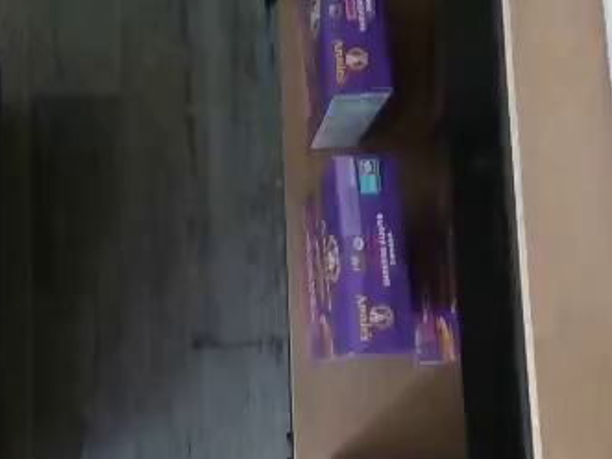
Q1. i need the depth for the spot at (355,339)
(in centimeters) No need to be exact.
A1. Its depth is about 76 cm.

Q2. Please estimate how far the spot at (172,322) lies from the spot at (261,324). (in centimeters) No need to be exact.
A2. Best guess: 8 cm.

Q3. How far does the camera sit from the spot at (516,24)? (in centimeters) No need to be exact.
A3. The depth is 33 cm.

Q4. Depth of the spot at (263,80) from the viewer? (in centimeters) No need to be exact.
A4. The depth is 106 cm.

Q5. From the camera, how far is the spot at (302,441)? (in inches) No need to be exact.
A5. Estimated at 37 in.

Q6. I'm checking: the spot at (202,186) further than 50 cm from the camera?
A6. Yes.

